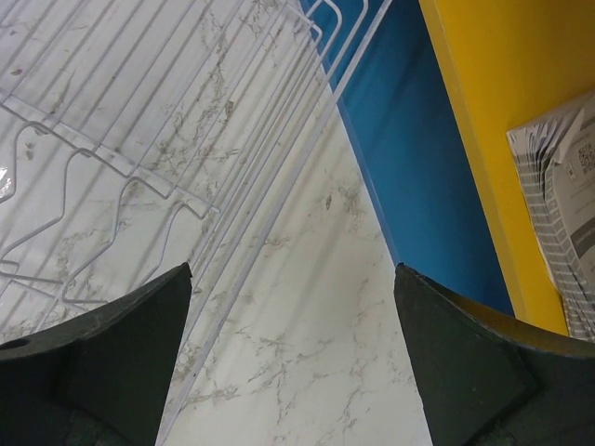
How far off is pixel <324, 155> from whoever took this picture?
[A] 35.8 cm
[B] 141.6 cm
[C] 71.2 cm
[A]
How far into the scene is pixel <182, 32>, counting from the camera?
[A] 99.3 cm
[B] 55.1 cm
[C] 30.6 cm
[C]
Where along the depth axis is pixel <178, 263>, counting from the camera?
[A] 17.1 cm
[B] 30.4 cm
[B]
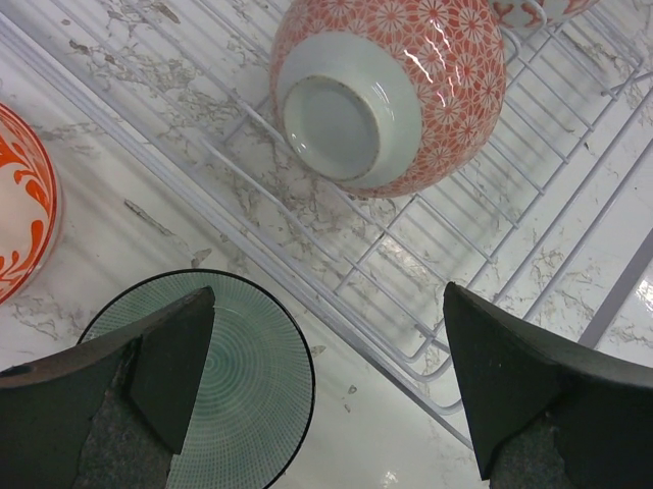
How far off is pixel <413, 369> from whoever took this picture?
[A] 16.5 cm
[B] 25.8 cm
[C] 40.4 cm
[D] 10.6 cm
[B]
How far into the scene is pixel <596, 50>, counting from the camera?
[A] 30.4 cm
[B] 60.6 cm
[A]
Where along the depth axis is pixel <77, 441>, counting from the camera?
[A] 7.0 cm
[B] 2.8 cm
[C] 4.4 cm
[A]
